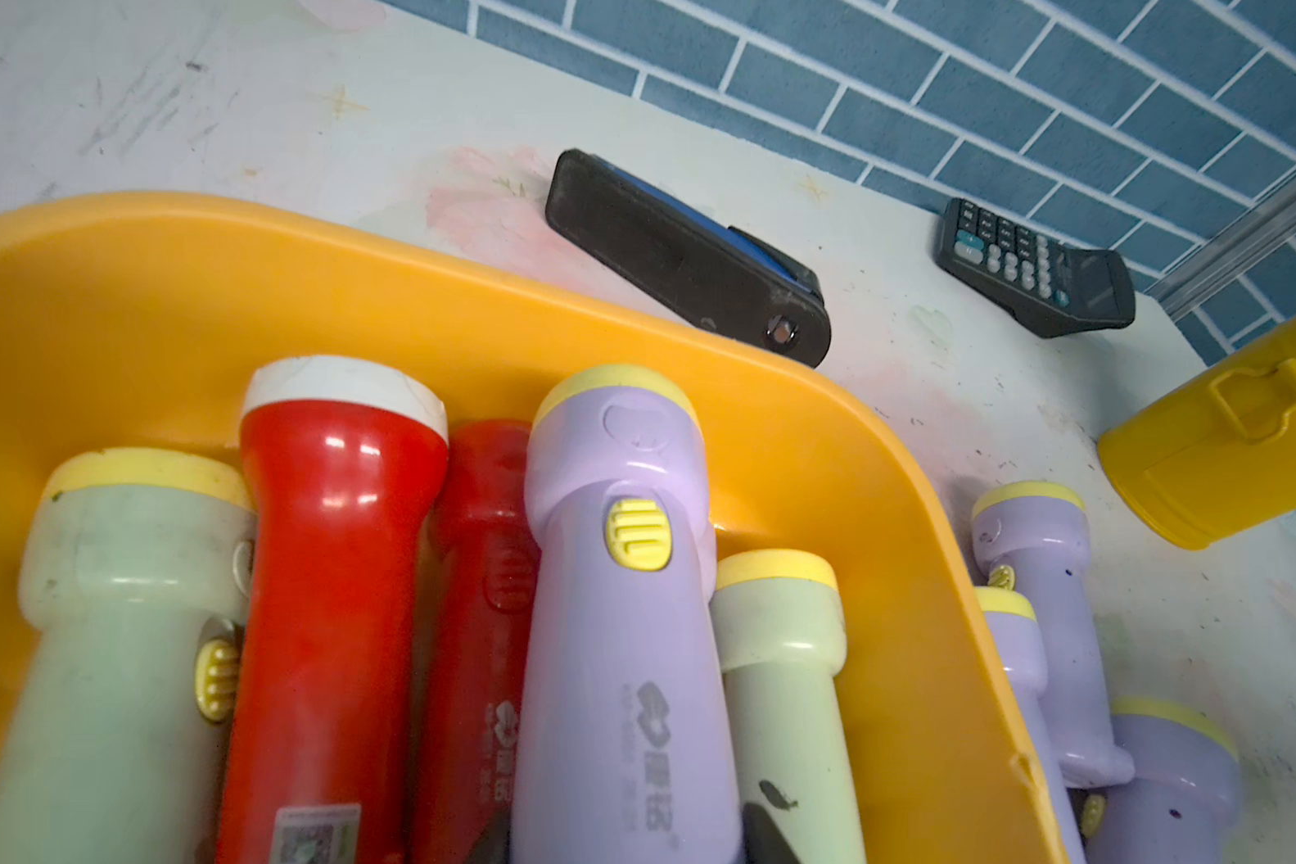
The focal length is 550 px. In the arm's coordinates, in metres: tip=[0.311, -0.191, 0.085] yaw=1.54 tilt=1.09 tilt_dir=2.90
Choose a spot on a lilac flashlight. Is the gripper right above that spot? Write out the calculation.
Lilac flashlight: at (616, 638)
Spot straight below the gripper: (629, 811)
Error right in the image ≈ -0.008 m
Error up in the image ≈ 0.023 m
Image right, in the arm's axes = (cos(yaw), sin(yaw)) = (cos(1.54), sin(1.54)) = (0.031, 1.000)
Image up, in the arm's axes = (-sin(yaw), cos(yaw)) = (-1.000, 0.031)
Move = error right × image right + error up × image up = -0.008 × (0.031, 1.000) + 0.023 × (-1.000, 0.031) = (-0.023, -0.007) m
New position = tip + move = (0.311, -0.191) + (-0.023, -0.007) = (0.288, -0.198) m
Length of the move = √((-0.023)² + (-0.007)²) = 0.024 m
Lined up (within 0.02 m)? 0.024 ≥ 0.02, so no
